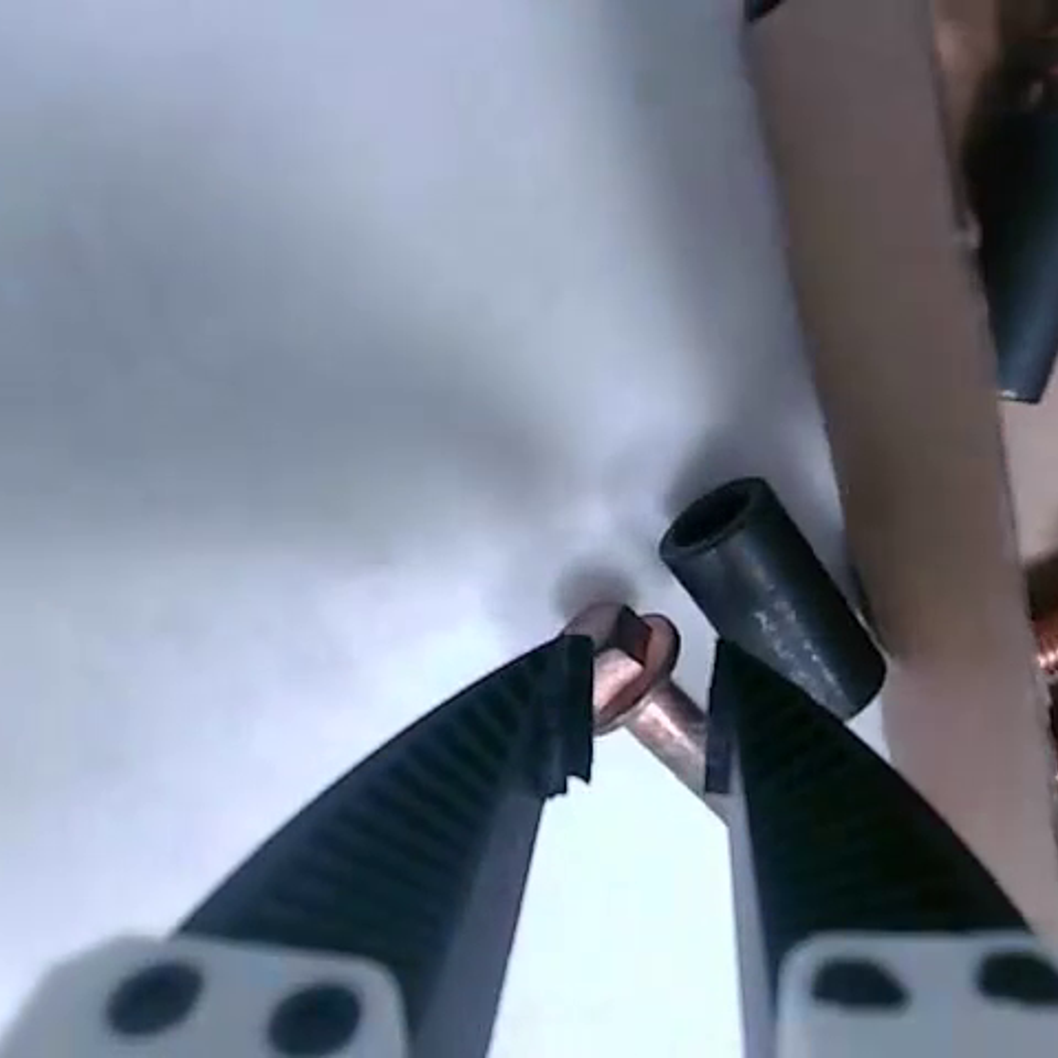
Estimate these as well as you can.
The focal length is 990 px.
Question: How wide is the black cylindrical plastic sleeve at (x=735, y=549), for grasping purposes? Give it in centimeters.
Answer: 1.8 centimeters

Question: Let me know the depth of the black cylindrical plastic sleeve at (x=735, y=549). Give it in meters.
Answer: 0.140 meters

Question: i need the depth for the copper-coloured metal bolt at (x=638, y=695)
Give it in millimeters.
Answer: 144 millimeters

